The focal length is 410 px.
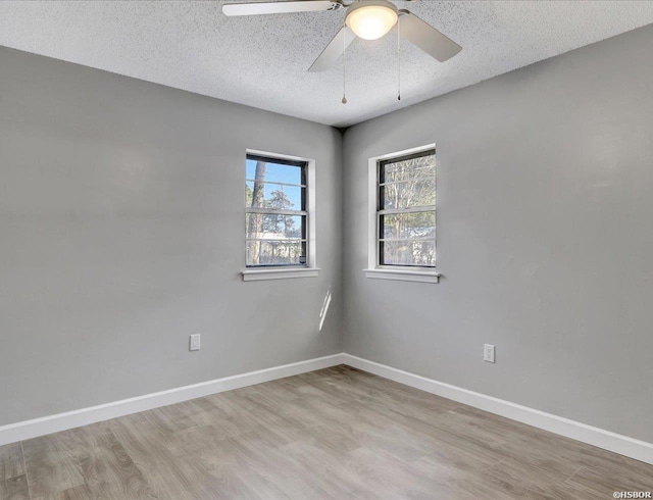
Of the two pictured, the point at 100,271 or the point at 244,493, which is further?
the point at 100,271

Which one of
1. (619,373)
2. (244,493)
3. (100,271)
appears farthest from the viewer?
(100,271)

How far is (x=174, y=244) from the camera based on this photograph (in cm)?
311

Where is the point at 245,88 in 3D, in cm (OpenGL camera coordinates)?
(-61, 122, -311)

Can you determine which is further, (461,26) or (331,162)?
(331,162)

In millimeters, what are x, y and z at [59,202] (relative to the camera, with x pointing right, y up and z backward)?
(-1706, 303, -2646)

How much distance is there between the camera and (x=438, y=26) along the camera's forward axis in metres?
2.25

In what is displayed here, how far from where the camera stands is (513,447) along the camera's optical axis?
239 cm

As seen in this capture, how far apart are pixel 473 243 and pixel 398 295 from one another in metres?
0.86

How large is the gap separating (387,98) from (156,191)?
193cm

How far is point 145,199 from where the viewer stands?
2980 millimetres

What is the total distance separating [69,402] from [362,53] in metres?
2.90

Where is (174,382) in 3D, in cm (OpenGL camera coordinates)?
(-114, -99, -312)

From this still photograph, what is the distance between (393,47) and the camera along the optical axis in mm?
2494

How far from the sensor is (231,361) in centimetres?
341

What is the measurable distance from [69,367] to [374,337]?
2.42 metres

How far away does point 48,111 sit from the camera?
2.62 metres

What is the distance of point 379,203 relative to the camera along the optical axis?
3.98m

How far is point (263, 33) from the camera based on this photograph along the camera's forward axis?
2.32 m

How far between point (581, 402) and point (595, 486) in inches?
23.0

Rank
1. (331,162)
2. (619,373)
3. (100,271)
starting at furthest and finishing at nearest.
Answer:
(331,162) > (100,271) > (619,373)

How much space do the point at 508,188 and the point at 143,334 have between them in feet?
9.09

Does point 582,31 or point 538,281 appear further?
point 538,281
